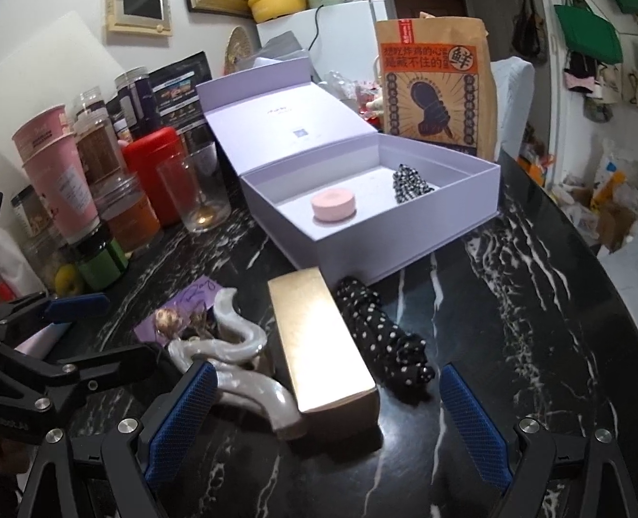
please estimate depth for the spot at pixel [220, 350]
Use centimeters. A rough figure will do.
I'd say 17 centimeters.
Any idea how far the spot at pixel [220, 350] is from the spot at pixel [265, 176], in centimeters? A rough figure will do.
Just about 27 centimeters.
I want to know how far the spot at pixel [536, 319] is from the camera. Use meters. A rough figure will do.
I'd estimate 0.17 meters.
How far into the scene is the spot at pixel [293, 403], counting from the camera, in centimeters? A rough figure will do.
Somewhere near 13 centimeters.
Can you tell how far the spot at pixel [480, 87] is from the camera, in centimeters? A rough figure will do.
Roughly 29 centimeters from the viewpoint.
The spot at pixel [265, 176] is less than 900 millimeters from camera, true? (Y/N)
Y
